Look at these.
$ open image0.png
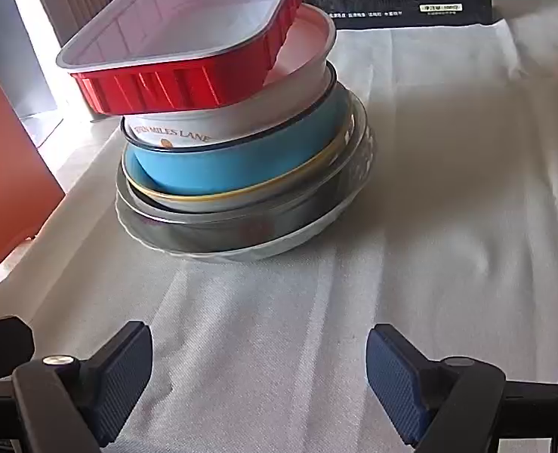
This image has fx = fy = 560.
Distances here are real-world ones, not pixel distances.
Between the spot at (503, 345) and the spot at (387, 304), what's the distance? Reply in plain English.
The spot at (503, 345) and the spot at (387, 304) are 7.2cm apart.
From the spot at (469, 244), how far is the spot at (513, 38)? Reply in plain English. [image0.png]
Measured point to point, the spot at (469, 244) and the spot at (513, 38) are 31.3cm apart.
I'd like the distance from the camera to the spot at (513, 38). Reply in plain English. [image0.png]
As far as I can tell, the spot at (513, 38) is 53.6cm from the camera.
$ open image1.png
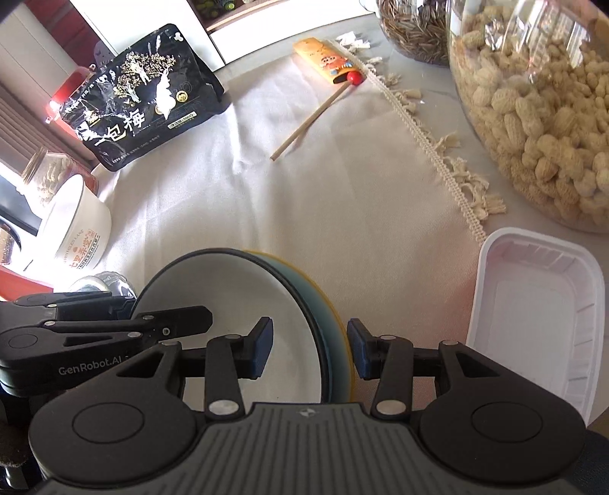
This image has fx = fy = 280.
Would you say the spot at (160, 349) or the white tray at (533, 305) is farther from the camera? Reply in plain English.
As for the spot at (160, 349) and the white tray at (533, 305), the farther away is the white tray at (533, 305).
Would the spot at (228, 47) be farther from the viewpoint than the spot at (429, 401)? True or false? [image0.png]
true
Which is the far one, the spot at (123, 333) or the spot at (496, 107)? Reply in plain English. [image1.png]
Comparing the spot at (123, 333) with the spot at (496, 107), the object at greater depth is the spot at (496, 107).
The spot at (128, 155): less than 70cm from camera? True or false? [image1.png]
true
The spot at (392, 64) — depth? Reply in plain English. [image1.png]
The camera is separated from the spot at (392, 64) by 30.8cm.
